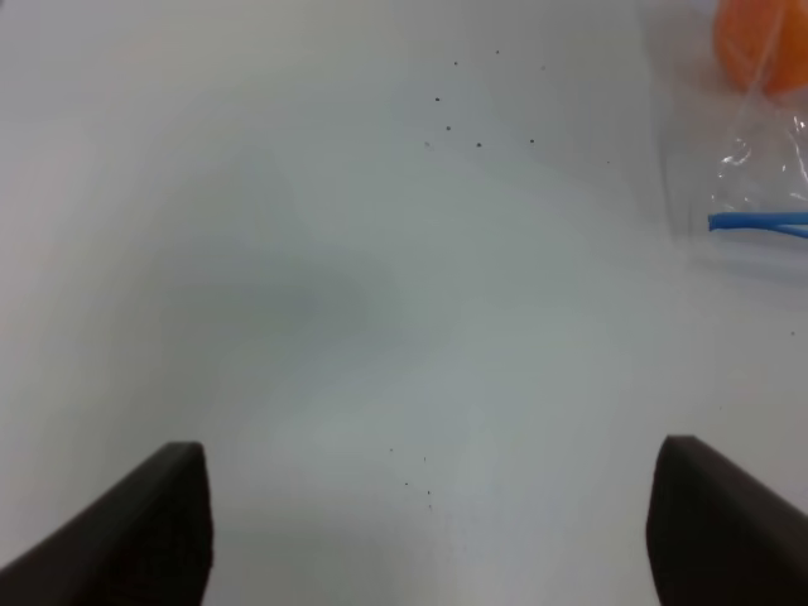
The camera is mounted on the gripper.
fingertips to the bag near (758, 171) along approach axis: 37.0 cm.
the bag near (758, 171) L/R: Right.
